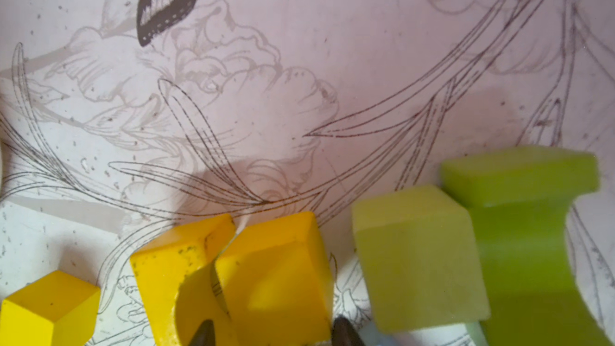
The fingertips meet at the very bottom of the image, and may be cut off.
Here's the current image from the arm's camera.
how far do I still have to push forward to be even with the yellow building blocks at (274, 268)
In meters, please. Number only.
0.007

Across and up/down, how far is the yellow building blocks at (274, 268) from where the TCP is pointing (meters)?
0.000 to the left / 0.020 up

